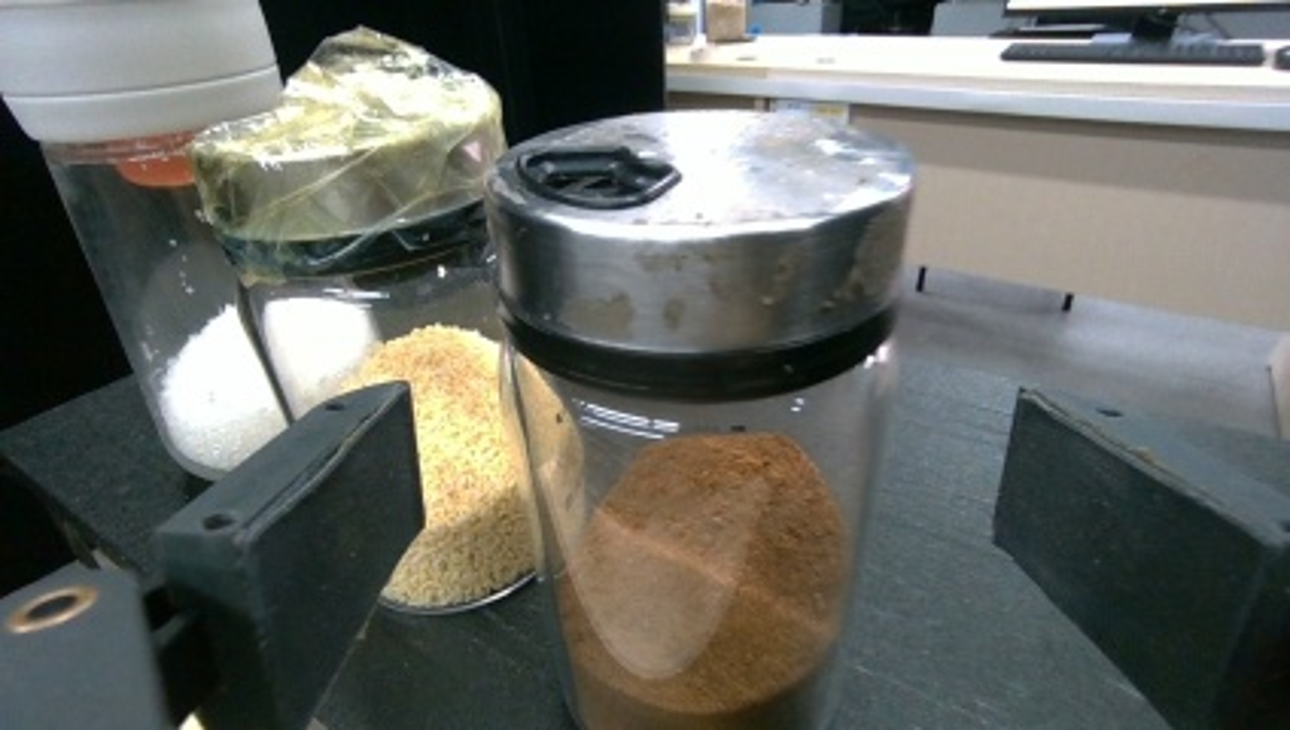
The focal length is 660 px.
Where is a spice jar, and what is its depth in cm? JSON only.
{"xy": [342, 174], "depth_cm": 10.4}
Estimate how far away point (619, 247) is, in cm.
6.7
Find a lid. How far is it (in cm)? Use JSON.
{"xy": [695, 229], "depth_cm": 6.5}
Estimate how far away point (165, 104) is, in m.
0.144
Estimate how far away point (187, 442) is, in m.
0.186
